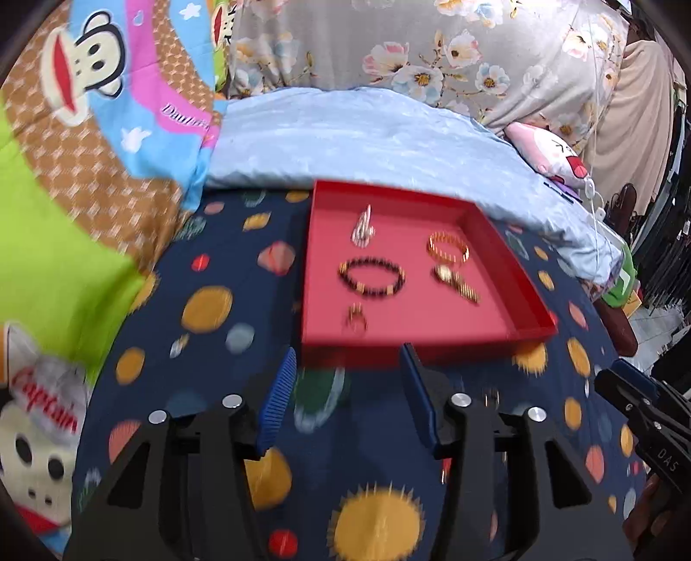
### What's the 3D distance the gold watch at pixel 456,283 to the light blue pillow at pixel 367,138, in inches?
16.1 in

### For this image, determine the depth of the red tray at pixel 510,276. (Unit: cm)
27.6 cm

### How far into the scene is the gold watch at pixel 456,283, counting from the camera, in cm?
28.7 cm

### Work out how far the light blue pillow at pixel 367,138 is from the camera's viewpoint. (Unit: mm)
530 mm

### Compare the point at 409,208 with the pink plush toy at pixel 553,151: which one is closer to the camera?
the point at 409,208

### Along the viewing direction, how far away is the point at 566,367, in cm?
22.5 cm

